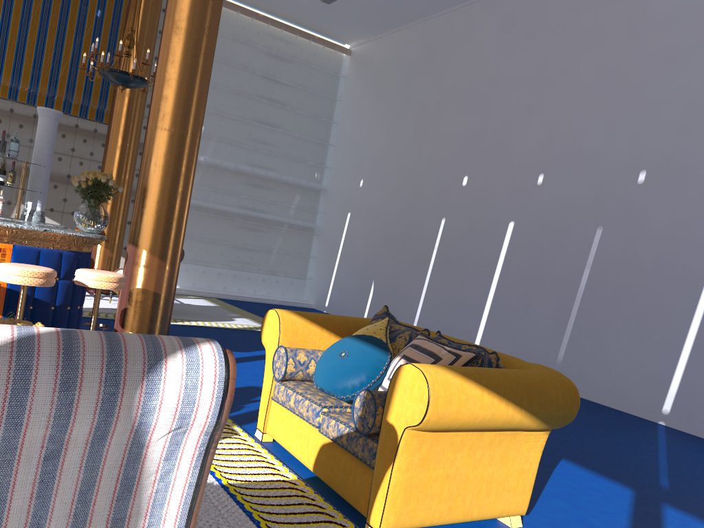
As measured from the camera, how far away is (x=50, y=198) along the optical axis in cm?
1070

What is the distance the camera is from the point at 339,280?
12635 millimetres

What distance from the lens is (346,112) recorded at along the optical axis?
13.3 meters

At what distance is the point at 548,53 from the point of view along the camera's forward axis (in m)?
8.75

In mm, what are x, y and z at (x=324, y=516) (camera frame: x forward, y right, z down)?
(2889, -194, 1166)

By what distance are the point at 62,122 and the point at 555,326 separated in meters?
8.90

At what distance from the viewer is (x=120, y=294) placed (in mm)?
5674

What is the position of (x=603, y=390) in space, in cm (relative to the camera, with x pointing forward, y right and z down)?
(733, 287, 145)

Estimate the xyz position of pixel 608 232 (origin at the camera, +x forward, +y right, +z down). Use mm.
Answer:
(7564, 3013, -469)

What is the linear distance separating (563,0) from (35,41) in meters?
8.46

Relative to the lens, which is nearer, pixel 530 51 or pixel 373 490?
pixel 373 490

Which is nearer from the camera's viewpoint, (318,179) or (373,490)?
(373,490)

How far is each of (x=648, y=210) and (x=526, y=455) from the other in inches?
199

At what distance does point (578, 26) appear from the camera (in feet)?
27.4

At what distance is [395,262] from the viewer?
1111 centimetres

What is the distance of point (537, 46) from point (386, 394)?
7587 millimetres

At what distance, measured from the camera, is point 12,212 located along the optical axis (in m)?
5.94

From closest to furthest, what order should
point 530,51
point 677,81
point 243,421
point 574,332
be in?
point 243,421 → point 677,81 → point 574,332 → point 530,51

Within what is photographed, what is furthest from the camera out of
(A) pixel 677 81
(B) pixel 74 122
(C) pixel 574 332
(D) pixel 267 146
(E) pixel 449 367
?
(D) pixel 267 146

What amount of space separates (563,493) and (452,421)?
1.67 m

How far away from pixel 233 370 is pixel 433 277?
29.1 feet

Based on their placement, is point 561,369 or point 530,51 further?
point 530,51

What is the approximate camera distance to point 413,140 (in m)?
11.1
